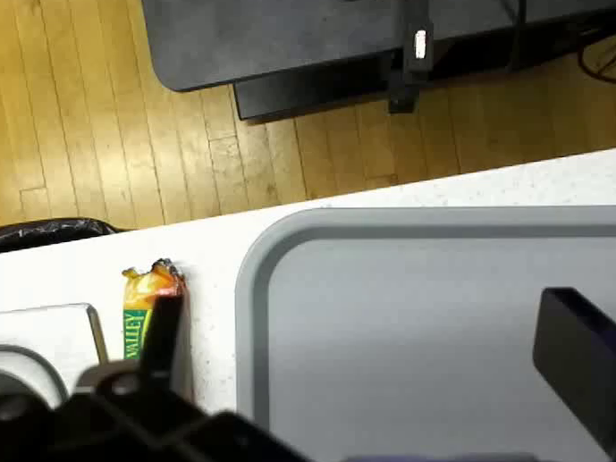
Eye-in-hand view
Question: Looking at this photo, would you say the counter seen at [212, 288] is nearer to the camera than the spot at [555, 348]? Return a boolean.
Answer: false

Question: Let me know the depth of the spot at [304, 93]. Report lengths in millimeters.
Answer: 1218 mm

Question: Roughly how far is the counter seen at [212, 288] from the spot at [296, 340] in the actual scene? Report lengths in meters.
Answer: 0.065 m

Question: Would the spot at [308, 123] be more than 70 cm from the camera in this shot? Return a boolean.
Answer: true

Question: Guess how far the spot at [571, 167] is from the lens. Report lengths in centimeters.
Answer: 42.3 cm

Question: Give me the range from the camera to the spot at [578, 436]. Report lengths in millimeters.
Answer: 427 mm

